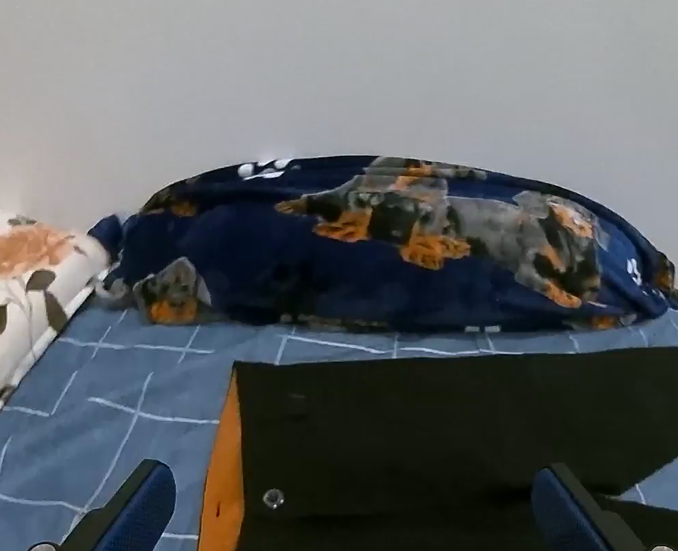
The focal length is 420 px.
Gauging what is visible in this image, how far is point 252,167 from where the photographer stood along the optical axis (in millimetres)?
588

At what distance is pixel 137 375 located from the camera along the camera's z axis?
1.364ft

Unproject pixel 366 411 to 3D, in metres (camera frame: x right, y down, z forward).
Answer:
(0.023, 0.117, 0.352)

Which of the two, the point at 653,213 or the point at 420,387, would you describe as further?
the point at 653,213

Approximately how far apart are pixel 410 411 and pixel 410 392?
0.095 feet

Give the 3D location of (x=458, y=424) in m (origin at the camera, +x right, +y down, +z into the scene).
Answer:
(0.104, 0.128, 0.340)

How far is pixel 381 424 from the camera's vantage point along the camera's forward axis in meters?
0.336

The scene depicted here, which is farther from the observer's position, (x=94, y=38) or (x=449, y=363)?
(x=94, y=38)

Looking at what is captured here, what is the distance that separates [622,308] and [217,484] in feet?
1.830

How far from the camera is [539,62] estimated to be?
50.6 cm

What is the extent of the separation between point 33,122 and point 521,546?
87.3 cm

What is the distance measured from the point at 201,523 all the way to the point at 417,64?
583 millimetres

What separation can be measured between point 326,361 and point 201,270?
0.188 m

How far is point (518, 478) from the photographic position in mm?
284

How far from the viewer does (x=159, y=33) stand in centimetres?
50.9

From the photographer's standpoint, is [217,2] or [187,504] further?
[217,2]

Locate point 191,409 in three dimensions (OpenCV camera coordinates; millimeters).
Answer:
(-143, 126, 375)

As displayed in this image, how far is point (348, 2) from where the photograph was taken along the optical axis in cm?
49.1

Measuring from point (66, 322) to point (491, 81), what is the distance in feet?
2.224

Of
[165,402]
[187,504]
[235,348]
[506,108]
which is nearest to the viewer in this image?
[187,504]

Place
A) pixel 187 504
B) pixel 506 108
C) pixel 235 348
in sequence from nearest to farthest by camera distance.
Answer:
1. pixel 187 504
2. pixel 235 348
3. pixel 506 108

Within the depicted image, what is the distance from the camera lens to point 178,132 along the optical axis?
0.581 metres

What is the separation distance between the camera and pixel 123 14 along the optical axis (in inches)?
19.27
